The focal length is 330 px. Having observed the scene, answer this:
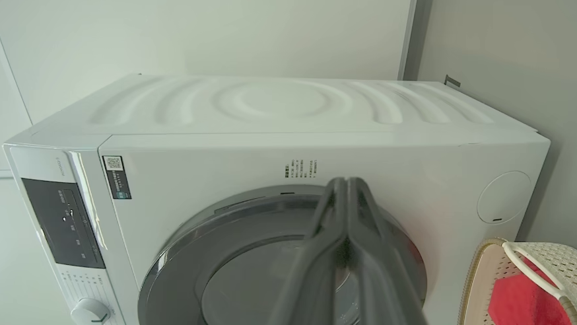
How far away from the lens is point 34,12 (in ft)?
2.543

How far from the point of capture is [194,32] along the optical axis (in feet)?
2.647

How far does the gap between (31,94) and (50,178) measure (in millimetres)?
623

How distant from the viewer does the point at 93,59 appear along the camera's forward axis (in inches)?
32.09

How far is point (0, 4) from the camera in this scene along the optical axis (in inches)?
30.39

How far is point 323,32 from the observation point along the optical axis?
0.815 m

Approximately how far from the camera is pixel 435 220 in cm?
43.7

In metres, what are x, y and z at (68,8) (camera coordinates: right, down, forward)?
(-0.487, -0.343, 0.770)

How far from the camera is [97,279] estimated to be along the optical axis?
17.43 inches

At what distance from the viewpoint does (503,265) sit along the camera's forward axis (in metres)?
0.422

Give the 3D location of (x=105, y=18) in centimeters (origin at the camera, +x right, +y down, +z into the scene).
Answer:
(-41.1, -32.7, 77.9)

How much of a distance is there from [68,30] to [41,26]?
5.9cm

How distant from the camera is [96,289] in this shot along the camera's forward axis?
45.2cm

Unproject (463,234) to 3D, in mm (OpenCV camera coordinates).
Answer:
(257, 108, 449)
